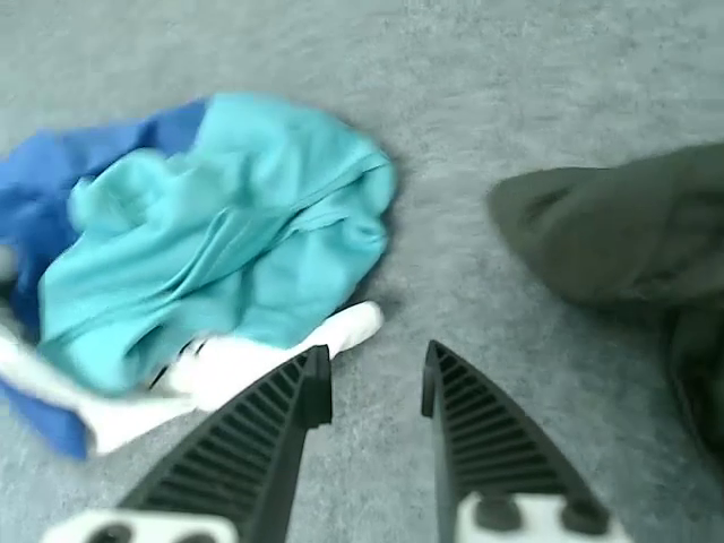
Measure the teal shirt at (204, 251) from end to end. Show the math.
Physical size ~ 20.1 cm
Endpoints: (44, 353), (374, 145)
Size in pixels = sqrt((374 - 44)**2 + (353 - 145)**2) = 390 px
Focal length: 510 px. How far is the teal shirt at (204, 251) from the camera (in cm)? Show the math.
Distance = focal length * physical size / size in pixels = 510 * 20.1 / 390 = 26.3 cm
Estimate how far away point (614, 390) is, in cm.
25.3
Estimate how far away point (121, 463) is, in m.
0.30
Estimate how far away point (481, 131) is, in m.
0.32
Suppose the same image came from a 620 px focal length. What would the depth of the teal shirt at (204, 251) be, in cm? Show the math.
Distance = focal length * physical size / size in pixels = 620 * 20.1 / 390 = 32.0 cm
